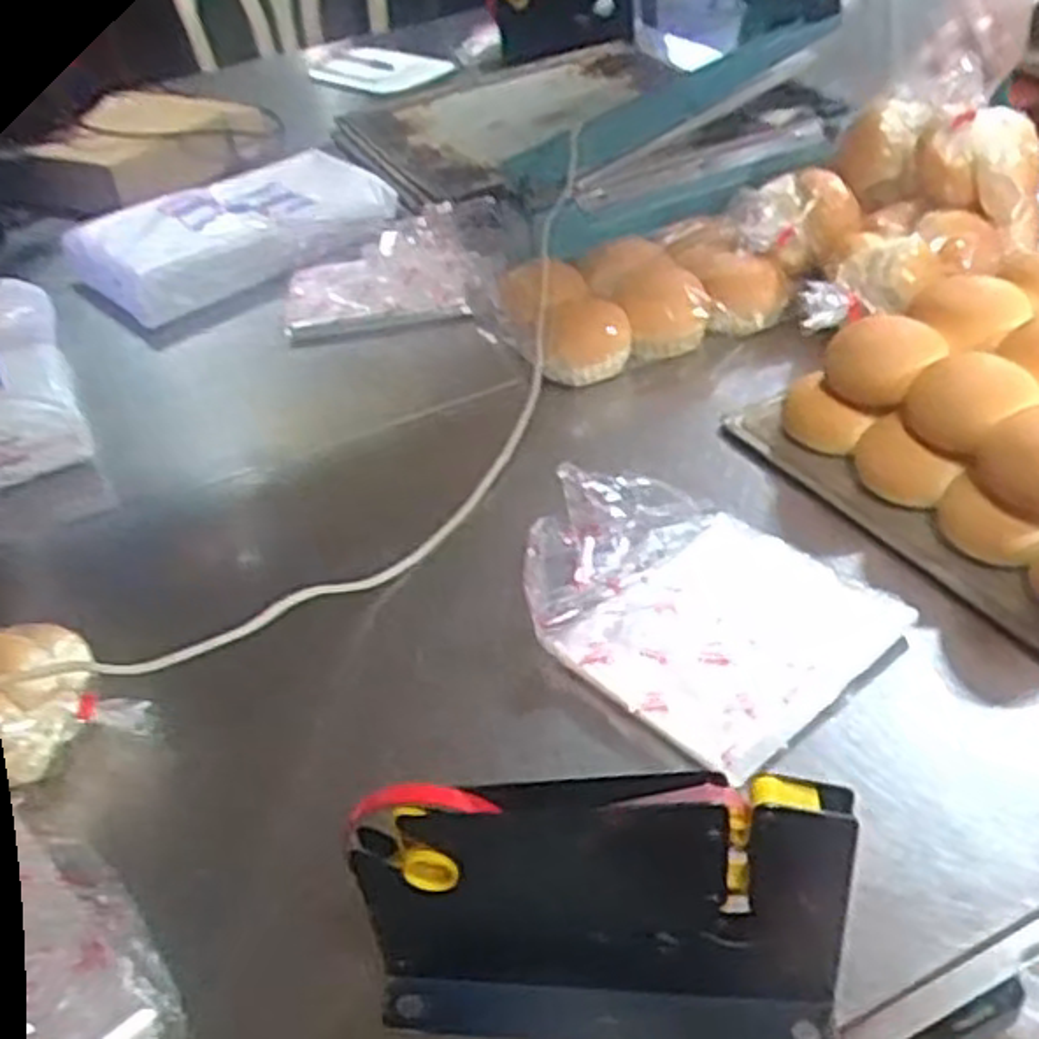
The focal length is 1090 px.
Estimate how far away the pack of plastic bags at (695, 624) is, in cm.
72.0
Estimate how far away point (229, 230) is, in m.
1.28
